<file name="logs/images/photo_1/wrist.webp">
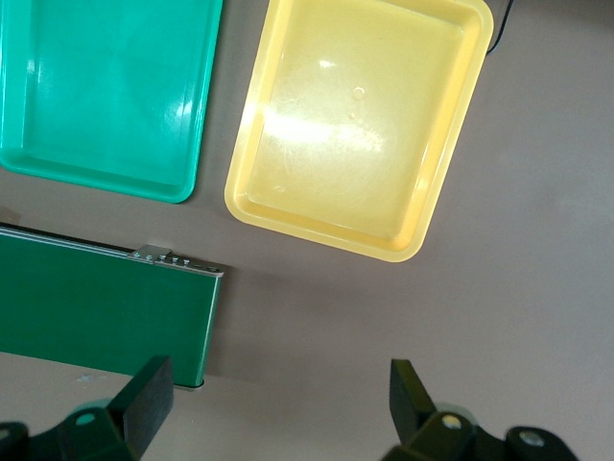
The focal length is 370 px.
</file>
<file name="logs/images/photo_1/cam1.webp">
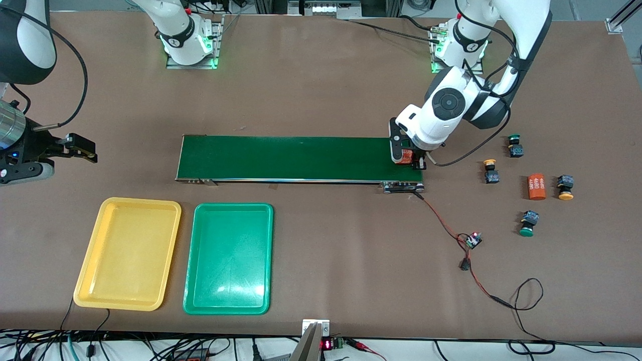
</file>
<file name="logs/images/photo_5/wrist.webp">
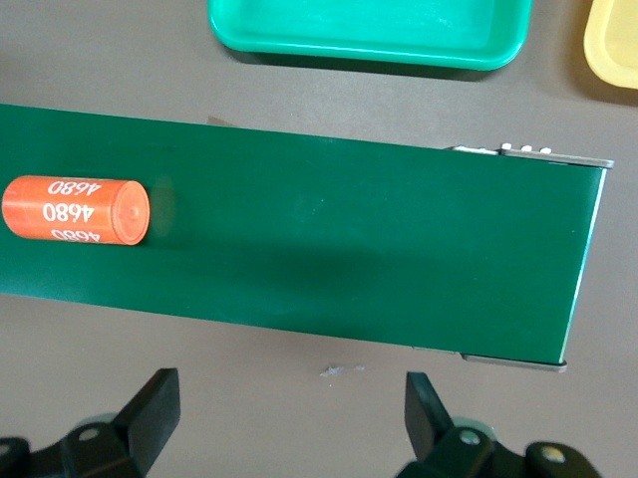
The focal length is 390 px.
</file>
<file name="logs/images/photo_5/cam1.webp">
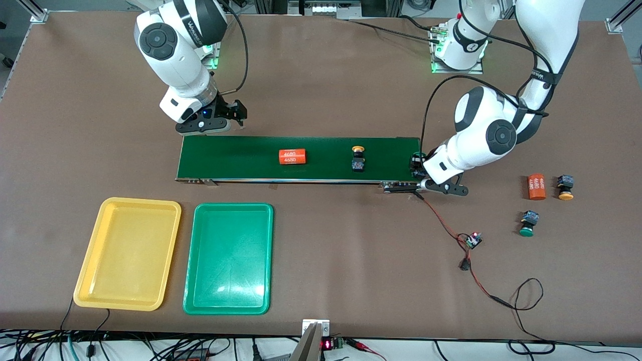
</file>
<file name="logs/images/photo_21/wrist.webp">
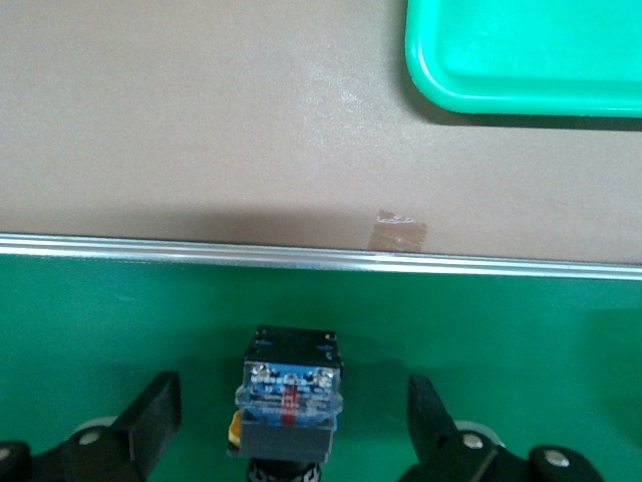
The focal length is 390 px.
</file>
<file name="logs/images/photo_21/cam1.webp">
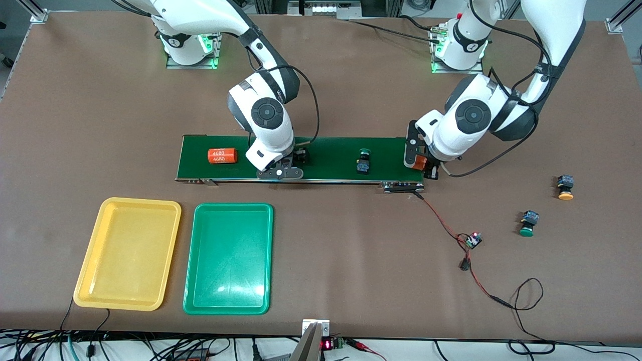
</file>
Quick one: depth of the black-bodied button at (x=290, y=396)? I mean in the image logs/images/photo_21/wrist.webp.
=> 127 millimeters
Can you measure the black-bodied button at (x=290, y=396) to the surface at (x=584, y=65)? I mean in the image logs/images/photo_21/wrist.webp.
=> 219 millimeters
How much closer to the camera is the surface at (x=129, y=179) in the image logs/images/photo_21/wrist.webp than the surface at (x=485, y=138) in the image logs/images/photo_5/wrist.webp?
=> 119 millimeters
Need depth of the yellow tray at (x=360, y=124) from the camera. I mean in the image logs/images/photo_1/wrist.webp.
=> 481 millimeters
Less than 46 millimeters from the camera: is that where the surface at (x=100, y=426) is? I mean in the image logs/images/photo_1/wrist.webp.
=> no
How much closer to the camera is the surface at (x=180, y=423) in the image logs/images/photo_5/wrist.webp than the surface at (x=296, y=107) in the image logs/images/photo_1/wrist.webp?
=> 72 millimeters
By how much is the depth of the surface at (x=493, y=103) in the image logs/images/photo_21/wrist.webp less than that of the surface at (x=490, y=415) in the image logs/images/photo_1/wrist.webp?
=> 381 millimeters
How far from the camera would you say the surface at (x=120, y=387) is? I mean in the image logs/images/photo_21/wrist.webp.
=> 159 millimeters
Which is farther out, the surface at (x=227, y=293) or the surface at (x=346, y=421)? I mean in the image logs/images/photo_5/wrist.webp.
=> the surface at (x=346, y=421)
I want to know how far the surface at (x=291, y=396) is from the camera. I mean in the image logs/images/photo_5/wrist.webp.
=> 390 millimeters
